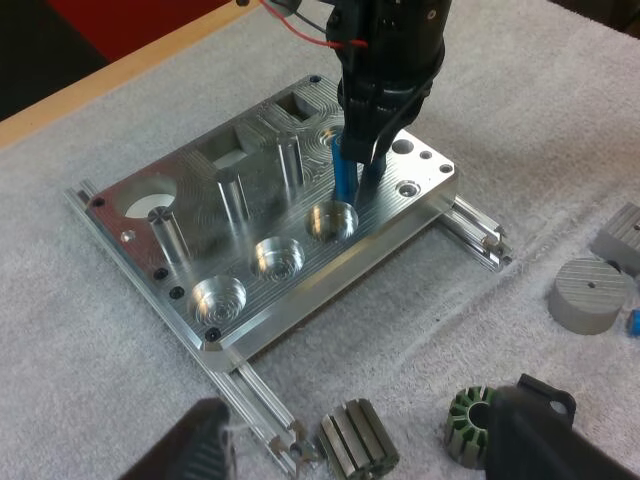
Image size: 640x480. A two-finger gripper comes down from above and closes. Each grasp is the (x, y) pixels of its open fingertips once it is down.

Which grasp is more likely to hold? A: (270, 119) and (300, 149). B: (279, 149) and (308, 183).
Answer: B

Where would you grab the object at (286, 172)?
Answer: [[267, 172], [316, 164]]

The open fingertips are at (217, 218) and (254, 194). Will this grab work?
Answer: Yes

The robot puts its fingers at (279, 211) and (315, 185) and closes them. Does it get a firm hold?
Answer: No

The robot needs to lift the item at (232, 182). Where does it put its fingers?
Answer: [[209, 211], [259, 198]]

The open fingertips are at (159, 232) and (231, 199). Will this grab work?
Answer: No

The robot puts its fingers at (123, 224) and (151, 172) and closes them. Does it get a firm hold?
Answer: No

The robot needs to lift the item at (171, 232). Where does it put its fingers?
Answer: [[146, 253], [198, 232]]

